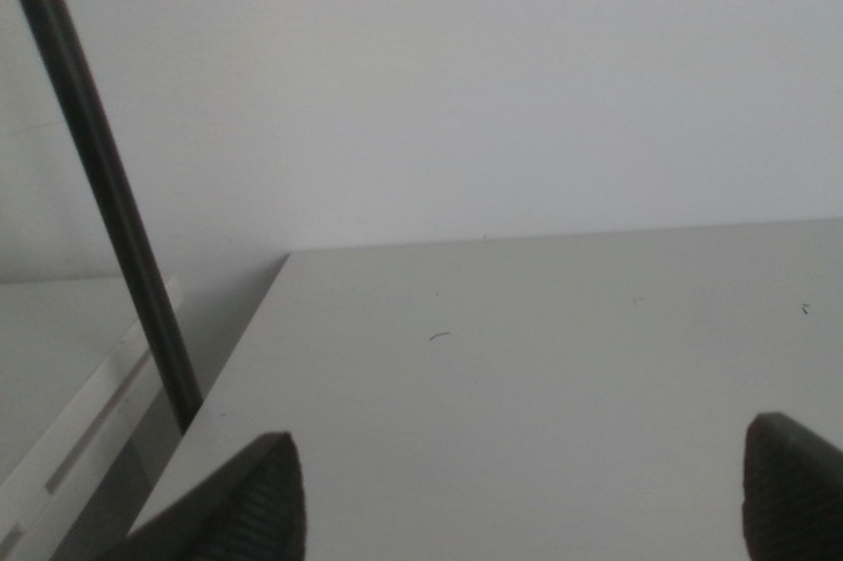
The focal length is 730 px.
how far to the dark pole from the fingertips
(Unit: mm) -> The gap between the jaw tips and the dark pole is about 371 mm.
